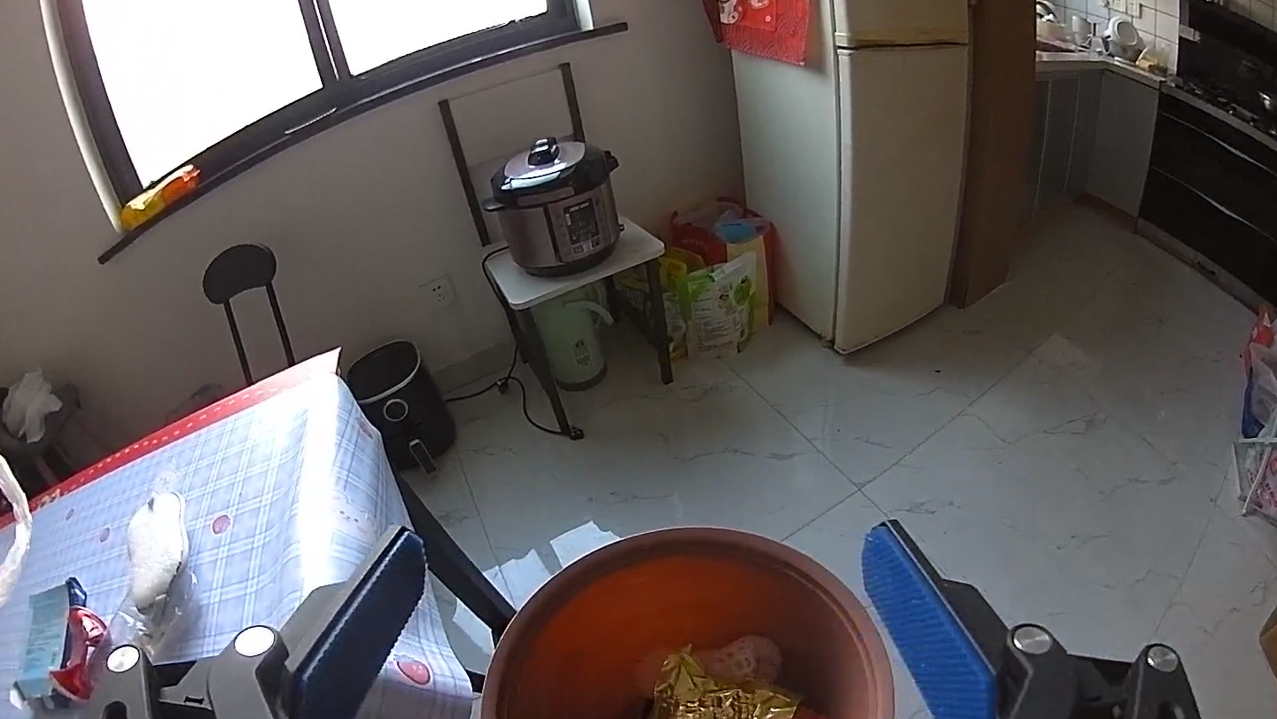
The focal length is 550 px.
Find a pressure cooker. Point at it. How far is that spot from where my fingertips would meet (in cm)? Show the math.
Where the fingertips would meet: pixel (643, 521), depth ≈ 12.9 cm
Pressure cooker: pixel (555, 203), depth ≈ 110.1 cm
Ahead = object depth - fingertip depth = 110.1 - 12.9 = 97.2 cm
Right of the fingertips ≈ -17.6 cm
Down from the fingertips ≈ -38.7 cm
Total distance = sqrt(ahead^2 + right^2 + down^2) = sqrt(97.2^2 + (-17.6)^2 + (-38.7)^2) = 106.1 cm
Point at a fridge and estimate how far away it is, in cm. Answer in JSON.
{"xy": [855, 138], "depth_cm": 107.1}
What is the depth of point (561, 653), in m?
0.357
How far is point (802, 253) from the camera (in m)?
1.457
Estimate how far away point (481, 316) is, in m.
1.604
